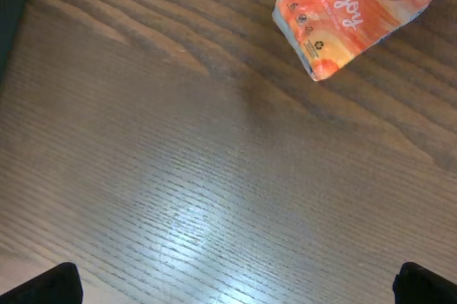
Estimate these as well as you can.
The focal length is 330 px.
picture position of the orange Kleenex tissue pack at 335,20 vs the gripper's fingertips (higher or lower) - Higher.
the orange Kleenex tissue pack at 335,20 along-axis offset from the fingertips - 125 mm.
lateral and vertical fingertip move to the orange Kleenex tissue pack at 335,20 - 56 mm right, 66 mm up.
